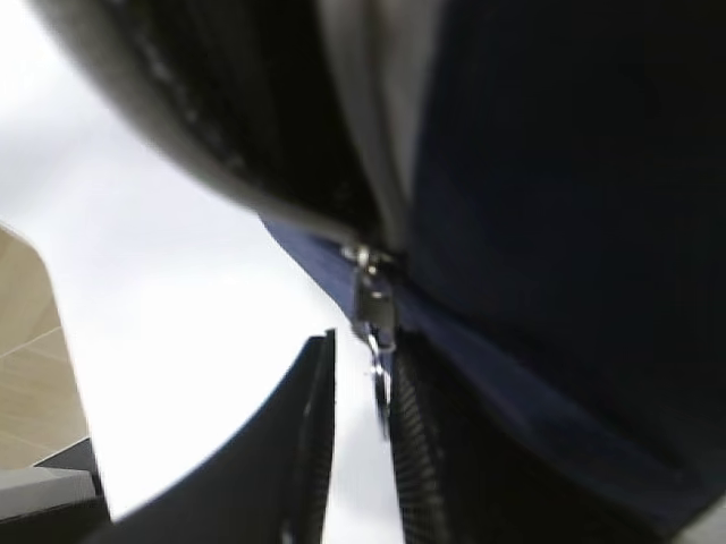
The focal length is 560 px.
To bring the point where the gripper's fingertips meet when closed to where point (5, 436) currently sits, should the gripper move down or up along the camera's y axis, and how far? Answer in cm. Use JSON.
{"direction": "down", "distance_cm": 31.4}

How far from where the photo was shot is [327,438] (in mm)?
100

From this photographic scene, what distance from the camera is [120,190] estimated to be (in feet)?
0.766

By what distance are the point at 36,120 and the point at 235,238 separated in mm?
121

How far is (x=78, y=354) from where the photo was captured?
20.1cm

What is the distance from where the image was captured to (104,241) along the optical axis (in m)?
0.222

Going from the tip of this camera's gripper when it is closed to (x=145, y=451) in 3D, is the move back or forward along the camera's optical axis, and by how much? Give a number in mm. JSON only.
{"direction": "forward", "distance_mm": 62}

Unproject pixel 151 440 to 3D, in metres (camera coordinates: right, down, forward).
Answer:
(-0.071, 0.062, 0.185)

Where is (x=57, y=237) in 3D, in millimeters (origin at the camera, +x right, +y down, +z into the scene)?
(-124, -5, 226)

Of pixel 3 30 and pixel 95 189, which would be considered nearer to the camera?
pixel 95 189

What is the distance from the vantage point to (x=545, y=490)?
2.59 inches

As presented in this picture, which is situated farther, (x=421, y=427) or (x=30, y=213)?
(x=30, y=213)

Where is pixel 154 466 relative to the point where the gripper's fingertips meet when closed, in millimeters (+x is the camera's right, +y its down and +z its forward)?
(-67, 44, 60)

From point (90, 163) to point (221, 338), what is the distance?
0.106m

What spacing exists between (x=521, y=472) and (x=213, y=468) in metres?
0.039

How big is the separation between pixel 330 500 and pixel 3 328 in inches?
46.38

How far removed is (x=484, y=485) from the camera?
2.62 inches

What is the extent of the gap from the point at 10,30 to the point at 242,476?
1.036ft

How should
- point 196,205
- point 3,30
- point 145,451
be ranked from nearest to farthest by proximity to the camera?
point 145,451, point 196,205, point 3,30

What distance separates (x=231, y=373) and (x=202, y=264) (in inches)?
1.79

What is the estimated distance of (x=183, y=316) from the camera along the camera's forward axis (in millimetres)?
204

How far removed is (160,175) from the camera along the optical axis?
0.772 ft

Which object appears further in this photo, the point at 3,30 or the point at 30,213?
the point at 3,30

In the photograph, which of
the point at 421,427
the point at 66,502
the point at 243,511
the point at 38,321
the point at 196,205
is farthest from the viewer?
the point at 38,321

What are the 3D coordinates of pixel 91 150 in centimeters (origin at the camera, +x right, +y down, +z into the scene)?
(-12.0, -4.4, 24.6)

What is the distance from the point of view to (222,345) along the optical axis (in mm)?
198

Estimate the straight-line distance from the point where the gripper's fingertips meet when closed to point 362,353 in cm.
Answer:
7.7
